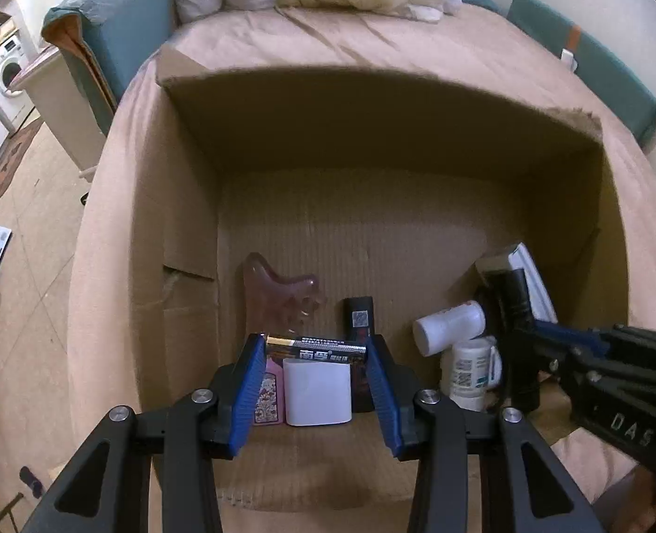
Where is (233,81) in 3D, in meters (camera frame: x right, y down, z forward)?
(-0.041, -0.082, 0.103)

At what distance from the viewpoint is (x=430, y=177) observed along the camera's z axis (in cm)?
21.1

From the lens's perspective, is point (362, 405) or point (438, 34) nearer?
point (362, 405)

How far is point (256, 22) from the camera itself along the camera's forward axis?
0.484 m

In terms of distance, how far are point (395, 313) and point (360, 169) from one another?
107 mm

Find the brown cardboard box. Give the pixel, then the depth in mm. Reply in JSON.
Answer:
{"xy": [188, 209], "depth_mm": 138}

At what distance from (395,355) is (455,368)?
46mm

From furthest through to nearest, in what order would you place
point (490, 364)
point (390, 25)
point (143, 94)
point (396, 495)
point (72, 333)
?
point (390, 25), point (143, 94), point (72, 333), point (490, 364), point (396, 495)

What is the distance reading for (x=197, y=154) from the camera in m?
0.147

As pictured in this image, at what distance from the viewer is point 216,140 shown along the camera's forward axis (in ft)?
0.488

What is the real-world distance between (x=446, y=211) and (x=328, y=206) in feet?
0.303

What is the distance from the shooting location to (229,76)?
0.100m

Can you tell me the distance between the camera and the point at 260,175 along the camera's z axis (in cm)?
19.8

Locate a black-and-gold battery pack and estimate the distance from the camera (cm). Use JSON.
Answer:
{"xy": [317, 347], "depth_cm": 11.6}

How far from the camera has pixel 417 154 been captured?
181mm

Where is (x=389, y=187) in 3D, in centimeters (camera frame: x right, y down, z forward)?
(4.6, -5.9, 20.7)

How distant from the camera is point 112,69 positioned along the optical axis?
262 millimetres

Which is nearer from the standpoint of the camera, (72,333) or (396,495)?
(396,495)

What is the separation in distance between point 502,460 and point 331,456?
0.324 ft
